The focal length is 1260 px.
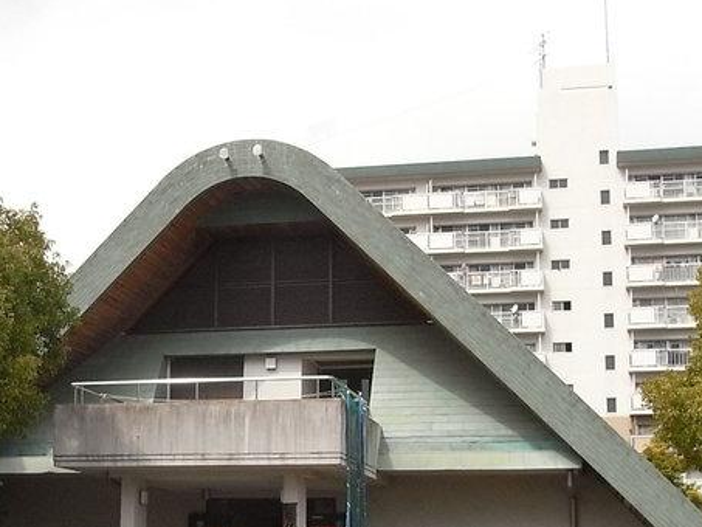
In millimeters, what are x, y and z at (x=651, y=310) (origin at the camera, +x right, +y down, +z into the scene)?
(14963, 2408, 63385)

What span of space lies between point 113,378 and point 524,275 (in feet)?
135

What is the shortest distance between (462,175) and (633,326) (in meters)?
12.5

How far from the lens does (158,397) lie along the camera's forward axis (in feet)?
73.1

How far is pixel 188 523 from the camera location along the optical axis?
25.4 metres

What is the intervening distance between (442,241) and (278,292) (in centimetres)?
4216

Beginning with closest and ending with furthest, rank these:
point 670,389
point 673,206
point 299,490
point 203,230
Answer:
point 670,389 < point 299,490 < point 203,230 < point 673,206

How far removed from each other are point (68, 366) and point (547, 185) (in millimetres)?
45462

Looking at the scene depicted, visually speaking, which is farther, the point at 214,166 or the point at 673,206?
the point at 673,206

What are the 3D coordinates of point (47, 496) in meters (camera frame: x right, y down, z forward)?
(-6.34, 4.86, 25.72)

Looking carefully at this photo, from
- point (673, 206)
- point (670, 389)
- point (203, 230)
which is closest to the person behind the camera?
point (670, 389)

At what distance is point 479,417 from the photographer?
23946mm

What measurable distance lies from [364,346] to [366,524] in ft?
11.7

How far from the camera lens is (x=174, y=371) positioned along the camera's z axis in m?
26.0

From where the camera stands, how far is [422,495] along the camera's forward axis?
24.8 metres

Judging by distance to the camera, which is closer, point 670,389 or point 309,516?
point 670,389

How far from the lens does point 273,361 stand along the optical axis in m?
25.6

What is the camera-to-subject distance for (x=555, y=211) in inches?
2654

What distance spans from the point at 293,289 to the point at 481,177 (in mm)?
43788

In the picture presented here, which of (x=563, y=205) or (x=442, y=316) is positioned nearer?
(x=442, y=316)

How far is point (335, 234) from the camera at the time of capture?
26.0 m

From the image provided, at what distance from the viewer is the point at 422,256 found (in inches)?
902

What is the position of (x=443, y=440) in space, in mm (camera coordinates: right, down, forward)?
(1759, 3364, 23709)
